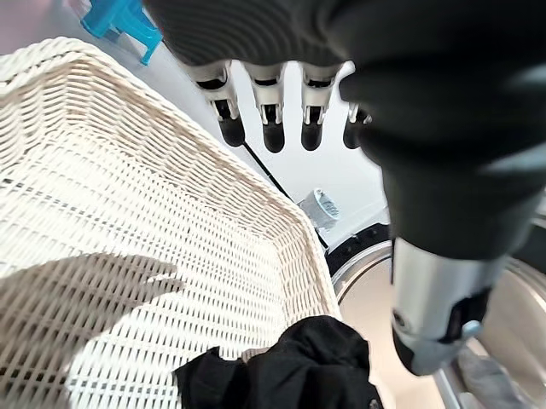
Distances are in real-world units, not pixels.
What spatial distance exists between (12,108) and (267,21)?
0.198 meters

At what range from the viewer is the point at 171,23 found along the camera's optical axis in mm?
72

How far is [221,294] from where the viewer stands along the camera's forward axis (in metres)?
0.287

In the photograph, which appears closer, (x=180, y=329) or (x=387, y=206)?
(x=387, y=206)

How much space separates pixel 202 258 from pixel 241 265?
0.056 meters

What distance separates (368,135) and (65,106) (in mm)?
271

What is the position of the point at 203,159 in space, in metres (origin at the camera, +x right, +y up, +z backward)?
(-0.084, 0.067, -0.296)

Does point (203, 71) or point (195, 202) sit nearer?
point (203, 71)

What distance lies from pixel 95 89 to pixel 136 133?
0.047 meters

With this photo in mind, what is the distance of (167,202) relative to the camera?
292mm

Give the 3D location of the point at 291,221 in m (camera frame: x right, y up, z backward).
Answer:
(0.018, -0.002, -0.387)

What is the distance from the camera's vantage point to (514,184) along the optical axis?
0.049m

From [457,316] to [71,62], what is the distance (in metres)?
0.288

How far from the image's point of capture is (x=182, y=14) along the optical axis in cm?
6.8

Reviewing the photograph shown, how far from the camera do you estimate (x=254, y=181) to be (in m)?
0.331

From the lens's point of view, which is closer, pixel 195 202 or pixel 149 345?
pixel 149 345

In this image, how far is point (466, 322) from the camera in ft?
0.240

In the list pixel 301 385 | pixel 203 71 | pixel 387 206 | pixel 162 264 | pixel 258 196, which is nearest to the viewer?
pixel 387 206

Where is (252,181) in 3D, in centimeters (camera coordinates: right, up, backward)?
(-3.2, 4.8, -33.0)

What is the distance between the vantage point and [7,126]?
17.4cm

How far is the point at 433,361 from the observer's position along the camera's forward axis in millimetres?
86

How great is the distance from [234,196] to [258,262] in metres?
0.094

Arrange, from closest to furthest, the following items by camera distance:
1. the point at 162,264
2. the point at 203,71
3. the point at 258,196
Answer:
the point at 203,71 → the point at 162,264 → the point at 258,196
